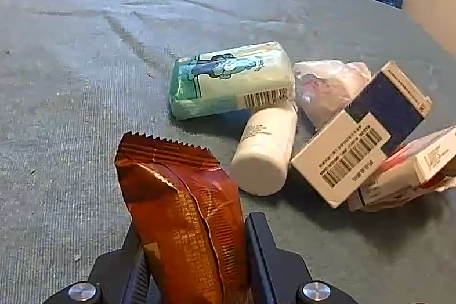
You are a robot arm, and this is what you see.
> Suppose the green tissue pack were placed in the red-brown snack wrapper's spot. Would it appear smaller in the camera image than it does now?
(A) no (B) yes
(A) no
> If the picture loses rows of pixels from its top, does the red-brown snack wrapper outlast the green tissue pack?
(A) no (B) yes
(B) yes
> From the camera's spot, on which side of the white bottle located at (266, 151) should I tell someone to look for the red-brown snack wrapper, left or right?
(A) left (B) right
(A) left
